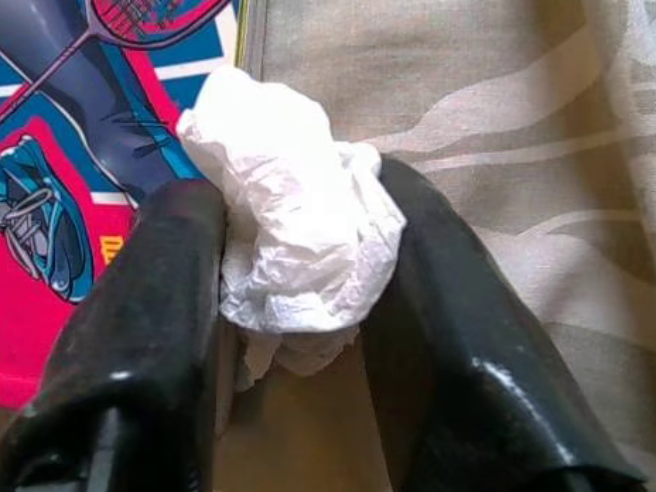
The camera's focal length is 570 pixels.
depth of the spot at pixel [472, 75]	115 millimetres
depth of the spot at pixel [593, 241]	106 millimetres
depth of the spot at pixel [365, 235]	76 millimetres
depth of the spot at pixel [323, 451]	116 millimetres
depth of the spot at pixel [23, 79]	126 millimetres
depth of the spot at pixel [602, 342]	103 millimetres
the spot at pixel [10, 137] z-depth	125 millimetres
